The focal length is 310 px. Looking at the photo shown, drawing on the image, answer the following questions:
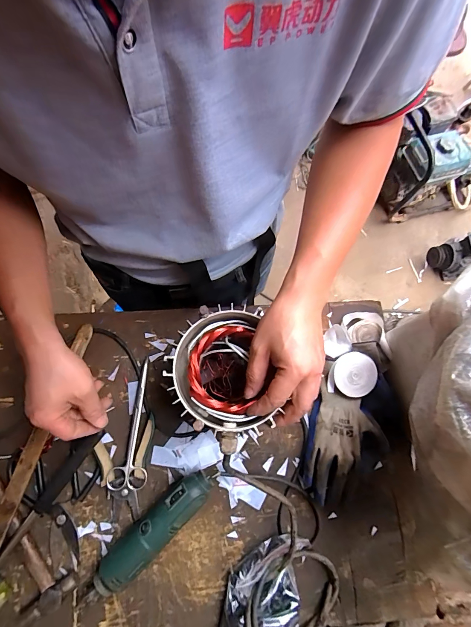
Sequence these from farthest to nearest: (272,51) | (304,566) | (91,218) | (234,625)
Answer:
1. (304,566)
2. (234,625)
3. (91,218)
4. (272,51)

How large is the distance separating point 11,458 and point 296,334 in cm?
45.7

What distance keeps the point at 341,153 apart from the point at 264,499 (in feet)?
1.534

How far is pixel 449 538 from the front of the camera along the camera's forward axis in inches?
10.96

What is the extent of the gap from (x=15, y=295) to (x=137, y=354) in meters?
0.208

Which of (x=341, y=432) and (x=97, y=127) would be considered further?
(x=341, y=432)

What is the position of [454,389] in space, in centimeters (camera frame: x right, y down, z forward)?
(18.4, 6.4, 26.1)

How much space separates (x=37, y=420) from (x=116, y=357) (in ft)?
0.594

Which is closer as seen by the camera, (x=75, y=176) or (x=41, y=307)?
(x=75, y=176)

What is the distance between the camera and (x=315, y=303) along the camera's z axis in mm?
328

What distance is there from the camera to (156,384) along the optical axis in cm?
50.1

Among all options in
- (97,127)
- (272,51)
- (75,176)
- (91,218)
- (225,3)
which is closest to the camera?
(225,3)

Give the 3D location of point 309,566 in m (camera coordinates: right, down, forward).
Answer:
(0.104, 0.358, 0.441)

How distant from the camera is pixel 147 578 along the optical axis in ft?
1.408

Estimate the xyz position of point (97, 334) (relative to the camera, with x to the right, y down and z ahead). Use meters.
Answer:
(-0.226, 0.035, 0.511)

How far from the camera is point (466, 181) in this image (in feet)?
4.732

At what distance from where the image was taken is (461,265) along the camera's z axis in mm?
1424

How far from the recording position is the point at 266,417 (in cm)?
33.0

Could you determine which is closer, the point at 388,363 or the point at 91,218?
the point at 91,218

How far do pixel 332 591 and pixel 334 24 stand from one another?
0.610 m

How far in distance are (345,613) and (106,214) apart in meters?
0.593

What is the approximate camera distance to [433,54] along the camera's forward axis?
24.8 centimetres

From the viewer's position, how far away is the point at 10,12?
0.161 m
